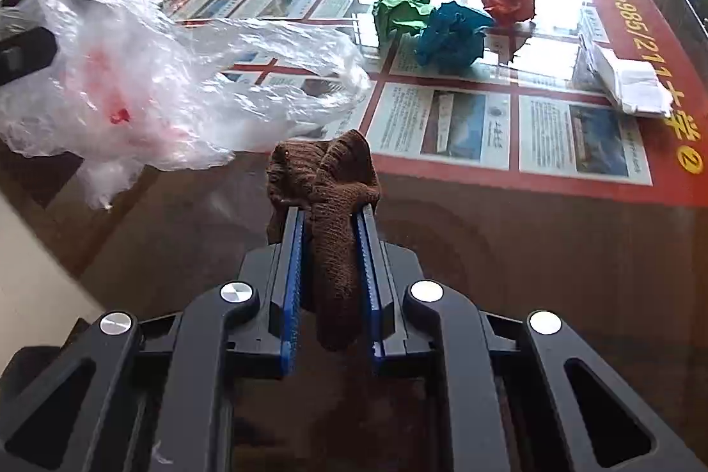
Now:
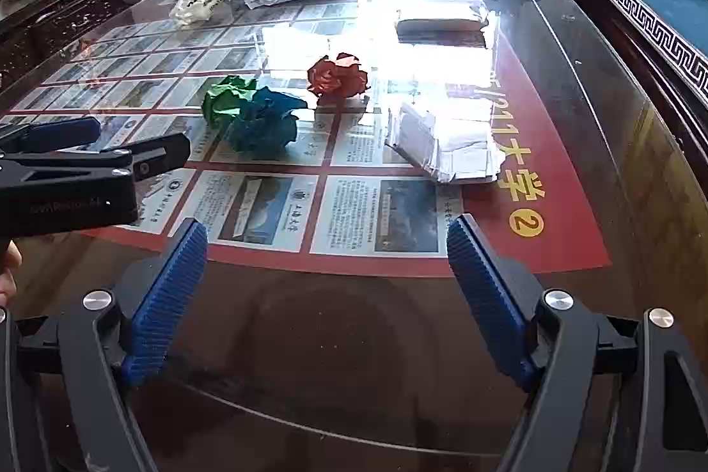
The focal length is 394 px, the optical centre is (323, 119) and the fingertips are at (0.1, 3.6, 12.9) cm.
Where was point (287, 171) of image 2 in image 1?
[477, 87]
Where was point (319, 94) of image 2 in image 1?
[495, 15]
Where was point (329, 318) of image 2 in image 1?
[548, 236]
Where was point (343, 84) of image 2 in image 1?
[519, 7]
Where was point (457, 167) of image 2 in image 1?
[636, 100]
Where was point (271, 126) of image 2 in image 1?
[462, 41]
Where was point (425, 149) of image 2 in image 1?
[611, 80]
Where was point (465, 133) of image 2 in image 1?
[635, 70]
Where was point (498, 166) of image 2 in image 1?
[668, 104]
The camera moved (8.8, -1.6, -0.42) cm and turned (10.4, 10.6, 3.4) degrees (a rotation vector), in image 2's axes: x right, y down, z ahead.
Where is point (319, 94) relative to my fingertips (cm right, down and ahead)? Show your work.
Match in image 1: (495, 15)
Lens distortion: too large to triangulate
Estimated depth ≈ 35.4 cm
Right of the camera = (x - centre x) · depth / focal length = (319 - 323) · 35.4 / 394 = -0.4 cm
Down from the camera = (y - centre y) · depth / focal length = (94 - 119) · 35.4 / 394 = -2.2 cm
Offset = (right, down, depth) - fingertips = (-0.4, -2.2, 35.4) - (0.1, 3.6, 12.9) = (-0.5, -5.8, 22.5) cm
Is that point where the fingertips would close? no
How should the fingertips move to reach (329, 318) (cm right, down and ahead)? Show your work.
Match in image 1: (548, 236)
Lens distortion: too large to triangulate
Estimated depth ≈ 19.0 cm
Right of the camera ≈ 0.3 cm
Down from the camera ≈ 10.5 cm
Offset = (right, down, depth) - fingertips = (0.3, 10.5, 19.0) - (0.1, 3.6, 12.9) = (0.2, 6.9, 6.1) cm
Is that point where the fingertips would close? no
